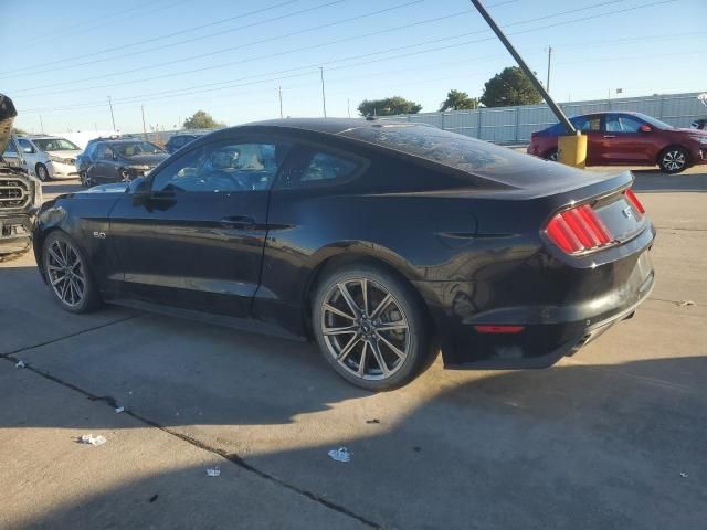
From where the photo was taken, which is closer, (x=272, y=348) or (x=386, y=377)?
(x=386, y=377)

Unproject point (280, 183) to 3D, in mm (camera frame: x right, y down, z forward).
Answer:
(-449, -496, 3529)

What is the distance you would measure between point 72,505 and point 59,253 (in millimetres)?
3045

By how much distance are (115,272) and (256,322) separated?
1.47 meters

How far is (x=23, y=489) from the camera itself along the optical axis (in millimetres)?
2543

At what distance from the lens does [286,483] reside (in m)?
2.50

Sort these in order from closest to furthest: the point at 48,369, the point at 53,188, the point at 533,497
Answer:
the point at 533,497 → the point at 48,369 → the point at 53,188

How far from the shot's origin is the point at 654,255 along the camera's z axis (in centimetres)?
599

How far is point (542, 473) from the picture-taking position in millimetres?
2490

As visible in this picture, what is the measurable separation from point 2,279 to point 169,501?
512cm

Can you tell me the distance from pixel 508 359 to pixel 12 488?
2.35 meters

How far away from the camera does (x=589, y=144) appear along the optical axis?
46.6 feet

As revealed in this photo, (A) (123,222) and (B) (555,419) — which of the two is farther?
(A) (123,222)

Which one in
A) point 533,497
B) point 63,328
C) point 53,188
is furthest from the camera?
point 53,188

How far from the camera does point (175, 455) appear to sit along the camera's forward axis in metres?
2.74

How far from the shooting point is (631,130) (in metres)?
13.8

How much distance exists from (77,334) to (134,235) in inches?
36.4

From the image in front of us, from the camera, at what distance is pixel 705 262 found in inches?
221

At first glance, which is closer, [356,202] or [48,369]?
[356,202]

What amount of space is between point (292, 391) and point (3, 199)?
18.6 feet

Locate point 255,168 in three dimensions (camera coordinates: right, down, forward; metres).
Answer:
(-0.63, -0.63, 3.75)

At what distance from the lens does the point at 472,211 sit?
2.80m

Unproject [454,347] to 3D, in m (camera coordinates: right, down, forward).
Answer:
(0.51, 0.42, 2.94)
